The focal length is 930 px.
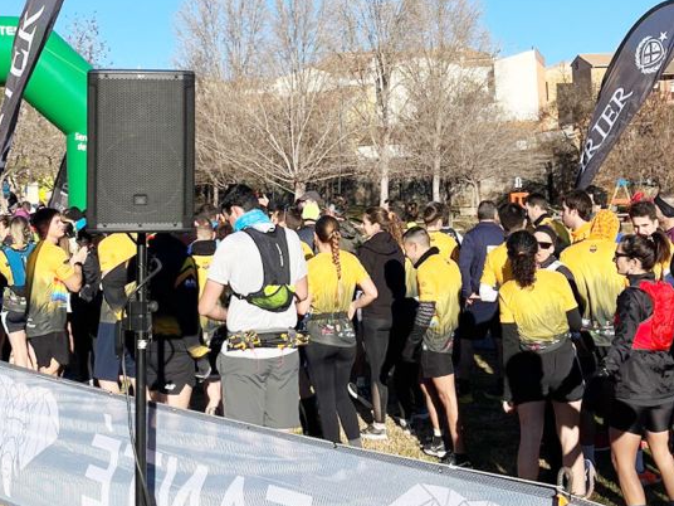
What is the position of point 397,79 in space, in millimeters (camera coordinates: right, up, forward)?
(2689, 7630, 41233)

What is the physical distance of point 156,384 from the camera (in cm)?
618

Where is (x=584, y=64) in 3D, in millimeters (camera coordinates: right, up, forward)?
(17968, 13675, 68075)

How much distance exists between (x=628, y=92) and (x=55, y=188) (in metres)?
7.44

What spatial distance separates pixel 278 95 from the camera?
3854 centimetres

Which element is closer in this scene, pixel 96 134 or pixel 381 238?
pixel 96 134

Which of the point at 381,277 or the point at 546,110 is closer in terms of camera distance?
the point at 381,277

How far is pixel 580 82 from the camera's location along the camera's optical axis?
50.2 metres

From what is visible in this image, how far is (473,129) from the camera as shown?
4174 centimetres

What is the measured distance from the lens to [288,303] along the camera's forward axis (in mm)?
5418

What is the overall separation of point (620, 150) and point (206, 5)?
1769 cm

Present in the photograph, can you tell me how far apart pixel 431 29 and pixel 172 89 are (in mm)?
37867

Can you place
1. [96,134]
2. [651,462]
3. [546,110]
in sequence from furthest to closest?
1. [546,110]
2. [651,462]
3. [96,134]

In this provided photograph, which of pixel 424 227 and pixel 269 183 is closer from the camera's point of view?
pixel 424 227

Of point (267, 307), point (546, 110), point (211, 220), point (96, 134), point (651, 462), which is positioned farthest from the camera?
point (546, 110)

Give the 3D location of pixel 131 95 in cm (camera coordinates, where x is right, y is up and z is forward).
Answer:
(-98, 75, 442)

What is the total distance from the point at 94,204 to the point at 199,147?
1383 inches

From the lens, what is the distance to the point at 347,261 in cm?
658

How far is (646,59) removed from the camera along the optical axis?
865 centimetres

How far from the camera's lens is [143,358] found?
4382mm

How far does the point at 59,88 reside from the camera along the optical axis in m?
11.3

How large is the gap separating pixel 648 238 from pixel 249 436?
274 centimetres

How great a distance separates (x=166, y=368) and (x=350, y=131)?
34576mm
